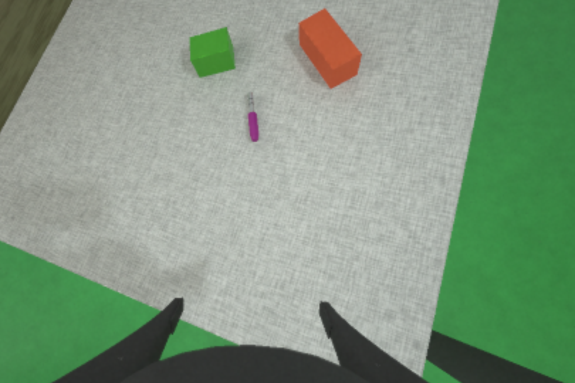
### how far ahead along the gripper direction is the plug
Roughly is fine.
The plug: 206 millimeters.

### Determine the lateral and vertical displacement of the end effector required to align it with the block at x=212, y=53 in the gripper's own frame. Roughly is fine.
The offset is 50 millimeters left and 171 millimeters up.

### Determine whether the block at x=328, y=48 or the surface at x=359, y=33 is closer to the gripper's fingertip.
The block at x=328, y=48 is the closer one.

